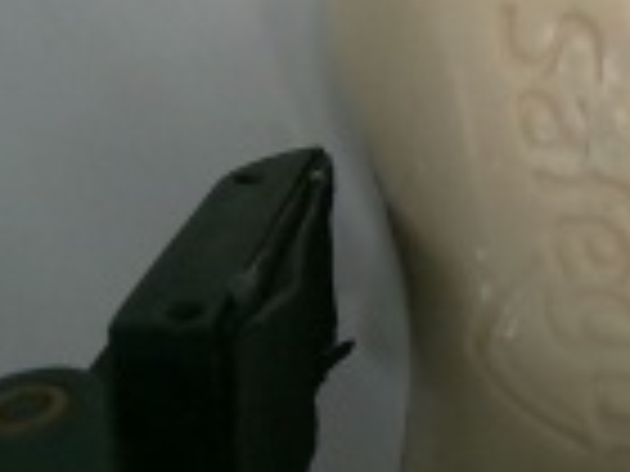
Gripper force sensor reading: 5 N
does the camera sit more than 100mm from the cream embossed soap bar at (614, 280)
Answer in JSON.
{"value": false}
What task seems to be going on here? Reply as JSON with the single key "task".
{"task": "approaching or grasping a smooth cream-colored object with lettering"}
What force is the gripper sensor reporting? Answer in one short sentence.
The gripper force sensor reports 5 N.
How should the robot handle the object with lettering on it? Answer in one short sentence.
Grip it gently but securely, since its smooth, curved surface could slip.
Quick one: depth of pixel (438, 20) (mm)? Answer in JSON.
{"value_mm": 78}
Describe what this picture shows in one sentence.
A black gripper finger is next to a smooth cream-colored object with raised or engraved lettering, against a plain grey surface.
